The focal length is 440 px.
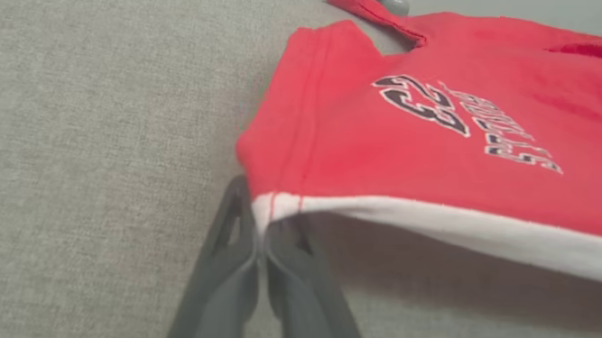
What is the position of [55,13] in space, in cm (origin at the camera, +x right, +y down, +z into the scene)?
(-11.3, -7.2, 19.4)

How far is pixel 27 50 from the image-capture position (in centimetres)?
17.4

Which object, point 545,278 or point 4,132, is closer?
point 4,132

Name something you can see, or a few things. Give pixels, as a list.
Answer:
- garment (504, 138)

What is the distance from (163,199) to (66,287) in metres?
0.041

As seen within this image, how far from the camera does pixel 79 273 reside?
126 millimetres

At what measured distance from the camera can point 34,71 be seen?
168 millimetres

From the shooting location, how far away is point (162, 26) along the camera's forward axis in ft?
0.688

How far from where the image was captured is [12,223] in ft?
0.422

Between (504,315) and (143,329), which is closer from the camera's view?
(143,329)

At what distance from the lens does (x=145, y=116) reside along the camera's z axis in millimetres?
169

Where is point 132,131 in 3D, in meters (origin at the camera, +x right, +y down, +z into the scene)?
(-0.064, -0.014, 0.163)

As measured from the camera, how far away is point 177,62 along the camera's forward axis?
0.641 feet

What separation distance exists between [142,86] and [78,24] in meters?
0.049

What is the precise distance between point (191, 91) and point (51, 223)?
8.0cm

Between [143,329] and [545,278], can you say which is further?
[545,278]

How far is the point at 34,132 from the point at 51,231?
4.2 centimetres

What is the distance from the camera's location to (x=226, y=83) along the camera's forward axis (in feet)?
0.641
